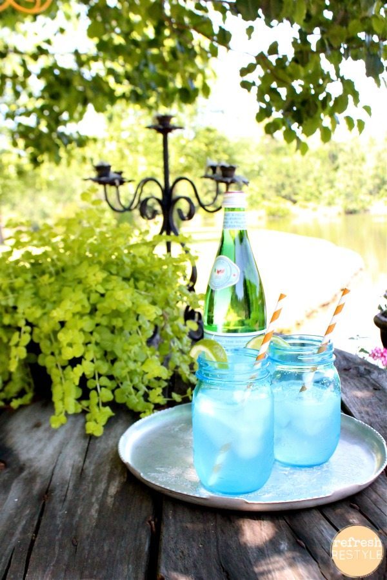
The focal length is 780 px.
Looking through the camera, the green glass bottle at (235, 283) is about 982 millimeters away.
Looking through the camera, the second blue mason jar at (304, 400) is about 753 millimeters away.
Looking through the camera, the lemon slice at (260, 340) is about 745 millimeters away.
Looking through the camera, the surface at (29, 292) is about 990 millimeters away.
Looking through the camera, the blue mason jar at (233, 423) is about 700 millimeters away.
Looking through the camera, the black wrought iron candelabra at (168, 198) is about 1302 millimeters away.
